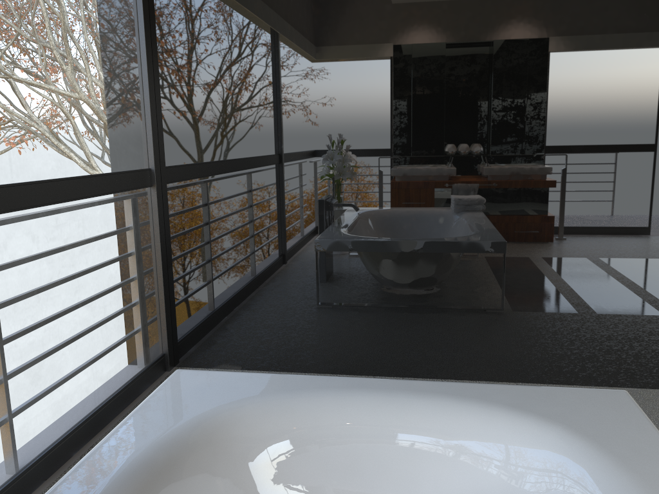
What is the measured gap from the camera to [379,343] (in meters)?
2.91

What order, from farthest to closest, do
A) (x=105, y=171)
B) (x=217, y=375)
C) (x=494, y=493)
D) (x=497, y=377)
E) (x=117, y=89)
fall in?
(x=117, y=89)
(x=105, y=171)
(x=497, y=377)
(x=217, y=375)
(x=494, y=493)

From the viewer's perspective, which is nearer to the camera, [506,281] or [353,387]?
[353,387]

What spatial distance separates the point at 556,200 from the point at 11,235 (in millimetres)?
2934

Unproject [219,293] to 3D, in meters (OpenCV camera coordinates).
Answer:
(-0.58, 0.28, 3.00)

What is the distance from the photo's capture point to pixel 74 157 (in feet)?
41.3

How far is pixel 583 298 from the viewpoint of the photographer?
2.71m

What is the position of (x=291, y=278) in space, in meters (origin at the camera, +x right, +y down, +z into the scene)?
(-0.20, 0.19, 2.92)

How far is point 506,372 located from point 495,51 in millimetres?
1530

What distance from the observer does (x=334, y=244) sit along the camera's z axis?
9.36ft

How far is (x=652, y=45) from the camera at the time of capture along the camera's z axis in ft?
8.11

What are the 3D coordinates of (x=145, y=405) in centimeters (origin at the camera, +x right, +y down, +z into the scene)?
(-50, 45, 155)

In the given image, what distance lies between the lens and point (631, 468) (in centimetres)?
121

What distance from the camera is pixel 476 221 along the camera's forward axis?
2.72 m

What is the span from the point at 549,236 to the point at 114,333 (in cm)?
300

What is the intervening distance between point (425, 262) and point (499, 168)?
0.56 metres

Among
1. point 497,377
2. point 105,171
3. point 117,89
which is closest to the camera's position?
point 497,377

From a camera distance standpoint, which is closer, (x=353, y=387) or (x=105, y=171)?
(x=353, y=387)

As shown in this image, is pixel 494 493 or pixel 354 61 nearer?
pixel 494 493

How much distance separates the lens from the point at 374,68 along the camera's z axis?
267 centimetres

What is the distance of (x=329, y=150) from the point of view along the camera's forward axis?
2.77m

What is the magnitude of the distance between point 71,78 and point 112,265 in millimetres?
8770

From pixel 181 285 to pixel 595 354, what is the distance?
2104 millimetres
